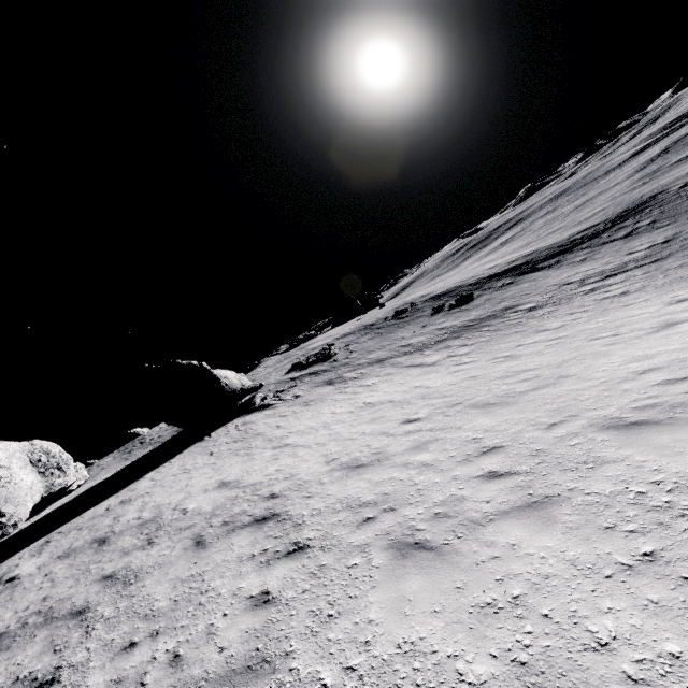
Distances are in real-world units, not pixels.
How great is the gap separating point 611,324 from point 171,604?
16.1m

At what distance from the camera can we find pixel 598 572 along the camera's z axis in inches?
134

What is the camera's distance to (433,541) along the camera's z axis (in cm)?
491

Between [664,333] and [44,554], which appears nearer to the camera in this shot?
[664,333]

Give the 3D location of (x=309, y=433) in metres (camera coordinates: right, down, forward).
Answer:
(-1.47, 3.77, 14.45)

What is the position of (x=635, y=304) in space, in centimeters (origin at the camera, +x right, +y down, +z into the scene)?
(1257, -169, 1481)

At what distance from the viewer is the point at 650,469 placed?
4.54 m

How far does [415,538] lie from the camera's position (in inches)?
203

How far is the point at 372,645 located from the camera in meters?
3.65

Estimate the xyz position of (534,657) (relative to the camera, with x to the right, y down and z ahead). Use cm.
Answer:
(160, 262, 288)

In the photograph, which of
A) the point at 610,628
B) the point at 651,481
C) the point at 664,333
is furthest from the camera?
the point at 664,333

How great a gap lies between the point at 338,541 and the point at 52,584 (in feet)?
30.2

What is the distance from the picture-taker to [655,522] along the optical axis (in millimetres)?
3689

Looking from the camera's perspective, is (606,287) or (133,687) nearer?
(133,687)

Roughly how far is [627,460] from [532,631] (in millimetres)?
3107

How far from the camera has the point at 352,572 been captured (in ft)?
16.3

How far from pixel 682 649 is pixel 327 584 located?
3825 millimetres

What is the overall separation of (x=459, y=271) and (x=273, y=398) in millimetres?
62861

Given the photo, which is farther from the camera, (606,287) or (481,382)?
(606,287)

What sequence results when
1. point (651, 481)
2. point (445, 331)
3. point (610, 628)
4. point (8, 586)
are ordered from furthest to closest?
point (445, 331) → point (8, 586) → point (651, 481) → point (610, 628)

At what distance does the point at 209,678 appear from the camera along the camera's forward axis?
4.16 m

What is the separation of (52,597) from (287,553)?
23.5ft

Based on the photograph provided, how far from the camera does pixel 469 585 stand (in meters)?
3.89
